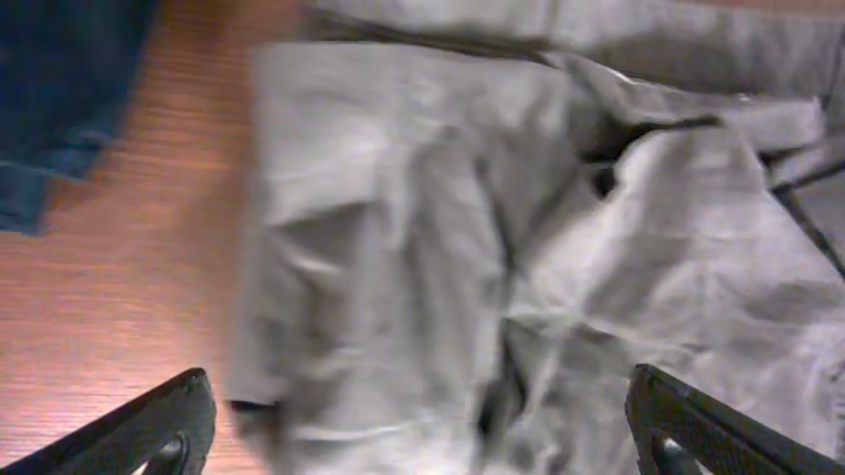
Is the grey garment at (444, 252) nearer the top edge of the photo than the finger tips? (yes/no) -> Yes
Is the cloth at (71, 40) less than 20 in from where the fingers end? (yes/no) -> Yes
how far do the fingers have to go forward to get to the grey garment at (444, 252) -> 96 mm
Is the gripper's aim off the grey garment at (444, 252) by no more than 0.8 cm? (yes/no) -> No
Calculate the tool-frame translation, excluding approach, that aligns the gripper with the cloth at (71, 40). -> 126 mm to the left, 69 mm up
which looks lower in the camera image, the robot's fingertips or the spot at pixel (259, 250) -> The robot's fingertips
